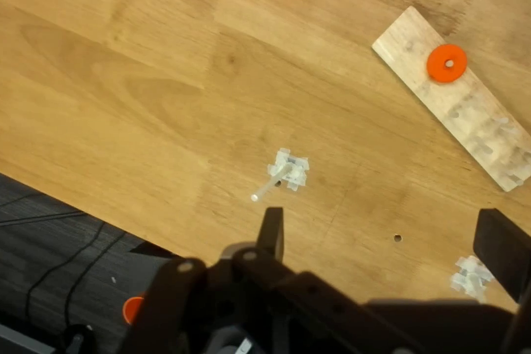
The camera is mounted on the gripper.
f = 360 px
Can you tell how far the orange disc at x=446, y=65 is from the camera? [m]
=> 0.358 m.
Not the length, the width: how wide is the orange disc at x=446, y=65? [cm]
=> About 3.8 cm across.
